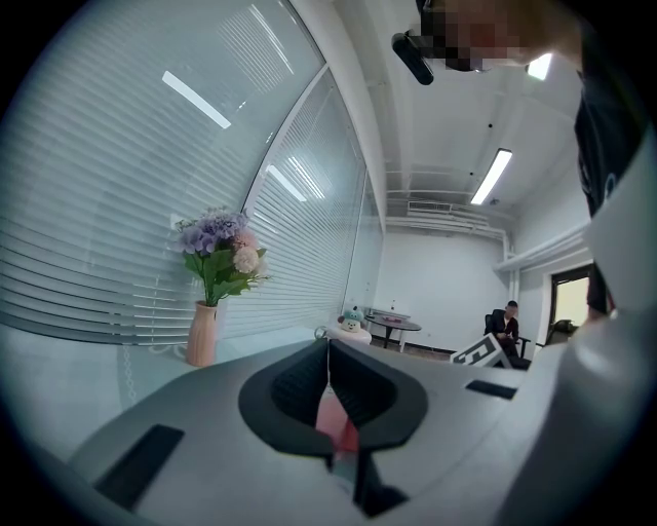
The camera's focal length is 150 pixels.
Measure the straight-line distance from the point at (458, 230) to the round table at (392, 326).
=> 266 cm.
Find the depth of the round table at (392, 326).
=> 177 cm.
distance from camera to the point at (456, 339)?
=> 250 cm.
The point at (430, 353) is how far from the camera?
=> 264 cm.
